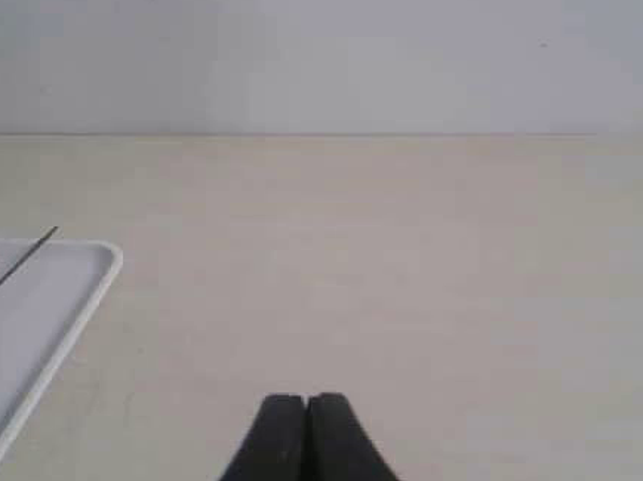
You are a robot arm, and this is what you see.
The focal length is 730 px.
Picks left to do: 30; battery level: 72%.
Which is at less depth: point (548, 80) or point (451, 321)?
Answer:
Point (451, 321).
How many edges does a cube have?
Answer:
12 edges
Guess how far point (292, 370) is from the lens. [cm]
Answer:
About 38.8 cm.
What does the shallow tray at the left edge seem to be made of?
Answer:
It seems to be made of plastic.
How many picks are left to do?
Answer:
There are 30 picks left to do.
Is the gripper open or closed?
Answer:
The gripper looks closed, with its two fingers together.
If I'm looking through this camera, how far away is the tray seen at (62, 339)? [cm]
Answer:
About 40.6 cm.
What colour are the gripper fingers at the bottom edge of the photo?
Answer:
Black
